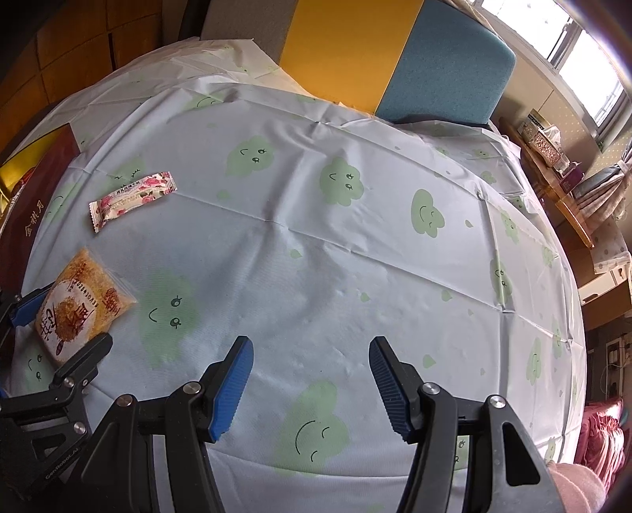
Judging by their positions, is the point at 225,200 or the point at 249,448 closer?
the point at 249,448

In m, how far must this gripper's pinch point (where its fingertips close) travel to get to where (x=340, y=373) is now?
0.04

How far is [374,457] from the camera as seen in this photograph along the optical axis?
125 millimetres

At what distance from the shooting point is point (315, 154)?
8.89 inches

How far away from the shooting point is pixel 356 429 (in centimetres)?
13.2

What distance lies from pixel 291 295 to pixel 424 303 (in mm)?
109

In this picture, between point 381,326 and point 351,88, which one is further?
point 351,88

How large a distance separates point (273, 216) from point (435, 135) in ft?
2.30

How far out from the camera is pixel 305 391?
0.14m

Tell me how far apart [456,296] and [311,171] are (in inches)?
7.07

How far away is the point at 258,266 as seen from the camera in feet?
0.54

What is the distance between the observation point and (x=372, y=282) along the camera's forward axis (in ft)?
0.59

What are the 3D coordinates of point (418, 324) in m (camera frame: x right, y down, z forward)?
(0.084, 0.038, 0.175)

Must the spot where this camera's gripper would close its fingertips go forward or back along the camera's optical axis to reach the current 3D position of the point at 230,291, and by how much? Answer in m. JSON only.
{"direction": "forward", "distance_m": 0.025}

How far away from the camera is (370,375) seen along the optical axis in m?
0.15

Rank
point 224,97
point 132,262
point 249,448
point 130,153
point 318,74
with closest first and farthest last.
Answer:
point 249,448 → point 132,262 → point 130,153 → point 224,97 → point 318,74

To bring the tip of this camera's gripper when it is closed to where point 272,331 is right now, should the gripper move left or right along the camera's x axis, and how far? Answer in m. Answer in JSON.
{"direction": "left", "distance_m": 0.025}

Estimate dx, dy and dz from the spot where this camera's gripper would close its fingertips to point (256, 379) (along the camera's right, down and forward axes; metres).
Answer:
(-0.034, 0.026, 0.006)

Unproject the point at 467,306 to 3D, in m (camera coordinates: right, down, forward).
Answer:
(0.147, 0.029, 0.193)

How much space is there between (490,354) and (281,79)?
795 millimetres

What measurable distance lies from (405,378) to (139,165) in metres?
0.27

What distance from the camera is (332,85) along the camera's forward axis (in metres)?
0.61

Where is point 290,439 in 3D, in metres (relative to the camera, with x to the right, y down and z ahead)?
(-0.013, 0.099, 0.122)

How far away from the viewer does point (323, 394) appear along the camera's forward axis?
0.456 feet

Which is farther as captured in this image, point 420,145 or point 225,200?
point 420,145

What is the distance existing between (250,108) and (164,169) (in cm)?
13.4

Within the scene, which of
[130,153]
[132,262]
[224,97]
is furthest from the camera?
[224,97]
